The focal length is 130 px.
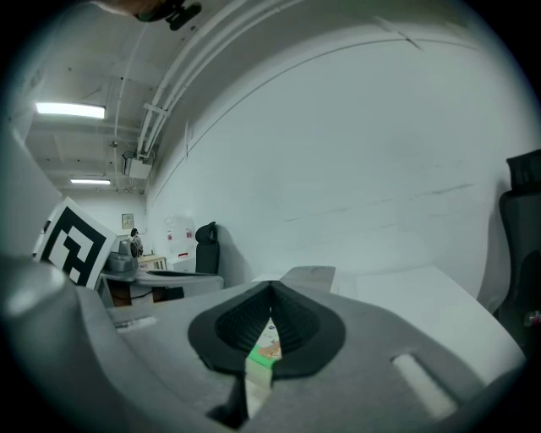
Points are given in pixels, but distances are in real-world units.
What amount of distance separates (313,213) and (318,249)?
184 millimetres

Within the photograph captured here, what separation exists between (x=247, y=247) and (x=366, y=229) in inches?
28.10

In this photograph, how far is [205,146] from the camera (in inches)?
45.43

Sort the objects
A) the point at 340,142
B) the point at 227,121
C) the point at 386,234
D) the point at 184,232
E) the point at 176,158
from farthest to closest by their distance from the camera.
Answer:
1. the point at 176,158
2. the point at 184,232
3. the point at 227,121
4. the point at 340,142
5. the point at 386,234

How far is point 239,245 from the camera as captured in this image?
0.904 m

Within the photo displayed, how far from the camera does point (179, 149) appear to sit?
1.579 metres

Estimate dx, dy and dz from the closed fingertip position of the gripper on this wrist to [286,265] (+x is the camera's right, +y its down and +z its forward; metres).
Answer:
(0.092, 0.230, 0.599)

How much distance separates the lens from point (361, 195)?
49.6 cm

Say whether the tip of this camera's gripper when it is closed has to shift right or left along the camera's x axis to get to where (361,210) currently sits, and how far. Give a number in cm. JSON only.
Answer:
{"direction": "right", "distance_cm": 40.6}

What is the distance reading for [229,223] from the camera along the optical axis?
0.954m

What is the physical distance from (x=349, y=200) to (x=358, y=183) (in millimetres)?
85

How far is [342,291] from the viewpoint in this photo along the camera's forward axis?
1.375ft

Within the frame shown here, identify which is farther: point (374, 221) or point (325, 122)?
point (325, 122)

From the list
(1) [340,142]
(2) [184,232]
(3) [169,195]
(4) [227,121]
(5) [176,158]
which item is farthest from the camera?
(3) [169,195]

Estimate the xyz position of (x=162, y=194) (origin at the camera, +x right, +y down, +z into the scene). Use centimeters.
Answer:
(-217.6, -44.2, 208.9)

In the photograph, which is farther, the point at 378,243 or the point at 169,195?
the point at 169,195

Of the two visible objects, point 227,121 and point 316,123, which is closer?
point 316,123

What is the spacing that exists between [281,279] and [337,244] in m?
0.308

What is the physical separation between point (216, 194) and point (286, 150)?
68.3cm

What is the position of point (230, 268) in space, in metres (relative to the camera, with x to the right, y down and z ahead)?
(-0.334, 0.421, 0.975)

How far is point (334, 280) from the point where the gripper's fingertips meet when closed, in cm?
39.6

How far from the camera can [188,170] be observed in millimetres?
1384

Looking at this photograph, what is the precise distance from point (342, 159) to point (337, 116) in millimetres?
252

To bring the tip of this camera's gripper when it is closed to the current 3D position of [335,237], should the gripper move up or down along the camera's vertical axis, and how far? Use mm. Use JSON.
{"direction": "down", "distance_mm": 43}

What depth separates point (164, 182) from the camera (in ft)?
6.593

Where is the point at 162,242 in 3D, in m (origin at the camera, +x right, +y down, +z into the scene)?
(-2.318, 0.541, 2.219)

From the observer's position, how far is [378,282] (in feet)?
1.269
